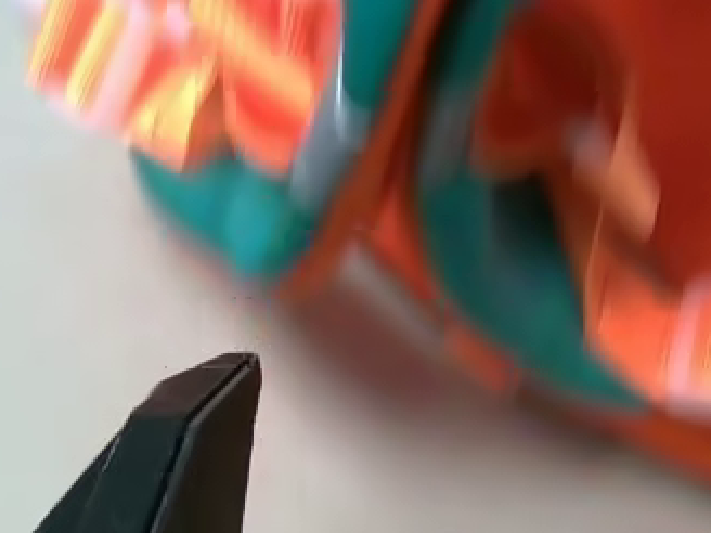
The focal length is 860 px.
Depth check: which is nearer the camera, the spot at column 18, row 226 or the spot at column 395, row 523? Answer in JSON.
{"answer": "spot at column 395, row 523"}
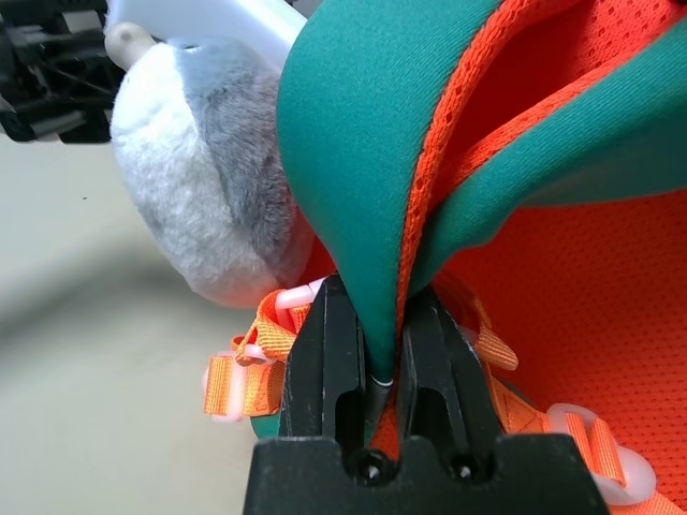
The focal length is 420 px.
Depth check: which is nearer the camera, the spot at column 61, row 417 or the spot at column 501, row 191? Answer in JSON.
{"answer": "spot at column 501, row 191"}
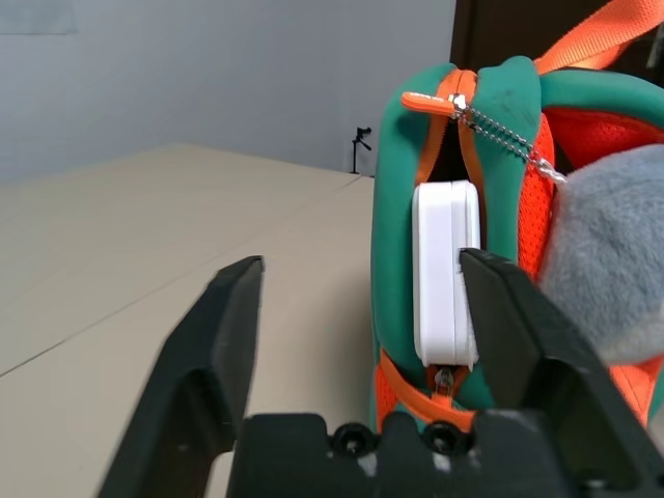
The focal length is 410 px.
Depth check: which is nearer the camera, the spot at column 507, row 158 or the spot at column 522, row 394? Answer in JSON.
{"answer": "spot at column 522, row 394"}
